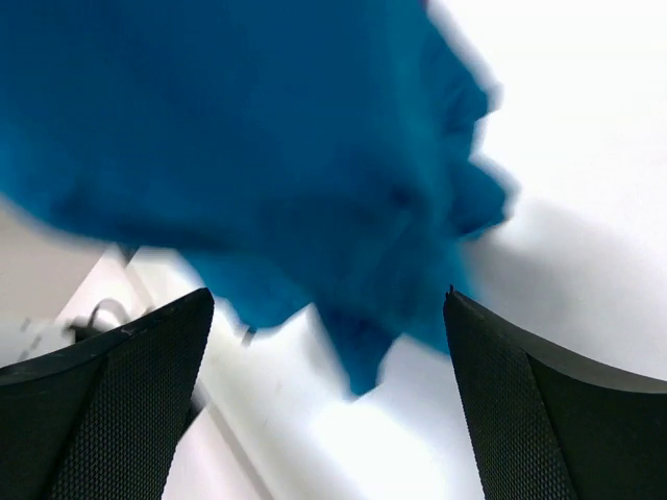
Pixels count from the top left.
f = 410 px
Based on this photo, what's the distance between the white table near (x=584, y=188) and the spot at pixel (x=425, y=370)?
The distance is about 23 cm.

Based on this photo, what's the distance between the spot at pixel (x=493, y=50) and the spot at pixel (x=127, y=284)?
The distance is about 64 cm.

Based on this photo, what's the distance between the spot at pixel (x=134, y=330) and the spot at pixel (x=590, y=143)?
The distance is about 42 cm.

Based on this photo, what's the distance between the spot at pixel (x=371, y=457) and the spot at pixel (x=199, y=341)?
The distance is about 31 cm.

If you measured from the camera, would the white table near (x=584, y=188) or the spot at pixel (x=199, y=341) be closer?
The spot at pixel (x=199, y=341) sits closer.

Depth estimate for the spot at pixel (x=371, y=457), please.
It's about 39 cm away.

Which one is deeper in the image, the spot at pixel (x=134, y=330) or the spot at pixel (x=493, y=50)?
The spot at pixel (x=493, y=50) is more distant.

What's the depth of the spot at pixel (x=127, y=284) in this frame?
67 cm or so.

